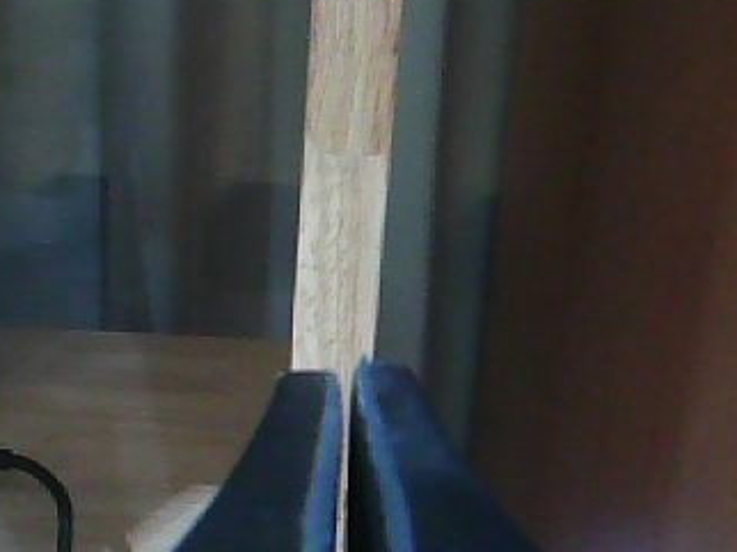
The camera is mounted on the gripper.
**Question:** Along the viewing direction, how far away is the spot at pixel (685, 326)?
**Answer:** 445 millimeters

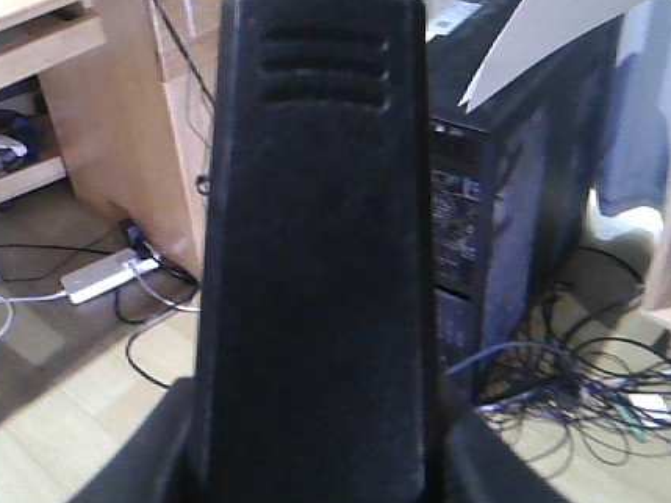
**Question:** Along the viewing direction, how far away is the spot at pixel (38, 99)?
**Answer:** 2079 millimeters

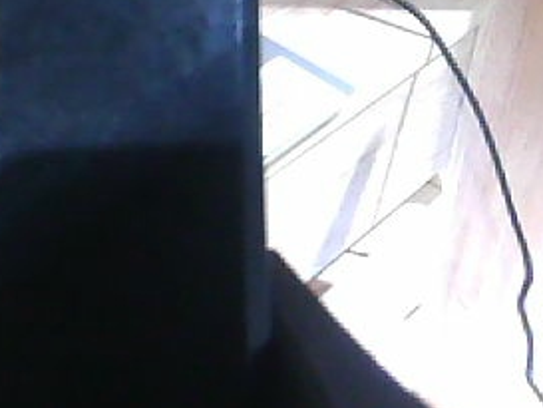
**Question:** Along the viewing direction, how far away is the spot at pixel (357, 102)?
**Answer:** 587 millimeters

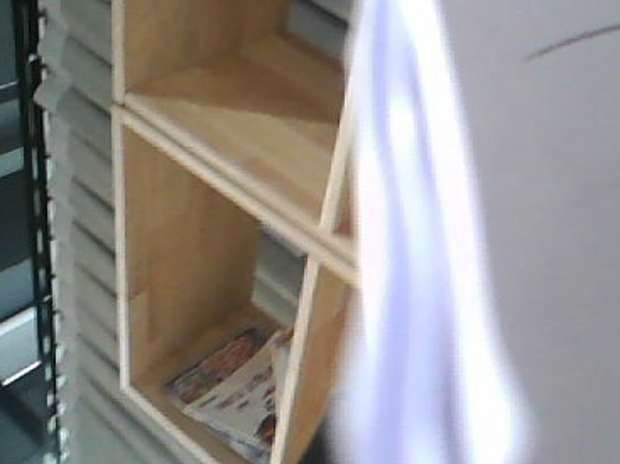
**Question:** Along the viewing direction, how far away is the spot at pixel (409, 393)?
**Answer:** 93 millimeters

